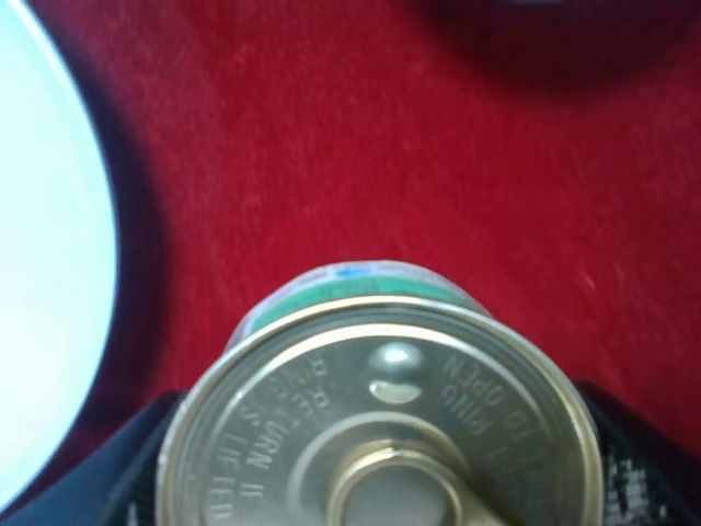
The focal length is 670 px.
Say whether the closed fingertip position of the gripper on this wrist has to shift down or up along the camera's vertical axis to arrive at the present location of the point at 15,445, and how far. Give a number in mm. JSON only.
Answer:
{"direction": "down", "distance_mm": 24}

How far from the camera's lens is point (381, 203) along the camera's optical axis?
0.214m

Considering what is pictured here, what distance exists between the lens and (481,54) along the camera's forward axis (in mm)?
209

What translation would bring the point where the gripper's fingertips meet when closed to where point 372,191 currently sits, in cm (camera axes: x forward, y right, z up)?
(9.3, 0.4, 5.3)

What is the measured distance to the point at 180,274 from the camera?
0.212 m

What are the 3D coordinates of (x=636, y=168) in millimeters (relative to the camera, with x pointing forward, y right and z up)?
(220, 93, 31)

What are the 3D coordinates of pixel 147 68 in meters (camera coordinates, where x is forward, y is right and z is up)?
(0.200, -0.061, 0.058)

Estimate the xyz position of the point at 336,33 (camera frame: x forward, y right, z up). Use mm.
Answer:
(203, -5, 70)

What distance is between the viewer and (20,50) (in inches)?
7.27

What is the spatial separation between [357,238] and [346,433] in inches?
4.93

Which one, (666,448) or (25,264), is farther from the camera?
(25,264)

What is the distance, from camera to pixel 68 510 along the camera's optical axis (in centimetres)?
8.1

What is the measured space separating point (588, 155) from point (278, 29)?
10.6cm

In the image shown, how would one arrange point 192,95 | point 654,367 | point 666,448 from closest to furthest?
point 666,448, point 192,95, point 654,367

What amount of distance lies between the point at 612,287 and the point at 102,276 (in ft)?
0.533

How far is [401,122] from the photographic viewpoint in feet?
0.688

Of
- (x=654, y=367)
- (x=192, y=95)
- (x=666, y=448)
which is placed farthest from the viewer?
(x=654, y=367)

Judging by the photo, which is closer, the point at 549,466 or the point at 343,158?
the point at 549,466

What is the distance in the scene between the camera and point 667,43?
0.213 metres

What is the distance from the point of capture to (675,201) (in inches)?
8.79

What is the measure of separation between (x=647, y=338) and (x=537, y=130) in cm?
8.2

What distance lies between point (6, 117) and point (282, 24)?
8.4 cm

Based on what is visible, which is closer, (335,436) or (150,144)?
(335,436)

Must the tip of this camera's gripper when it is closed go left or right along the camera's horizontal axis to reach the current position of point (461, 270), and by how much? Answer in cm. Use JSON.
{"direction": "right", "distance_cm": 3.4}

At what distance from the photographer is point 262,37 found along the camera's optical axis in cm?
20.2

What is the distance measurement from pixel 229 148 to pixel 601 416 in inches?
5.61

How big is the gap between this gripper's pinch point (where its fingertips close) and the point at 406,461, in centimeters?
2.8
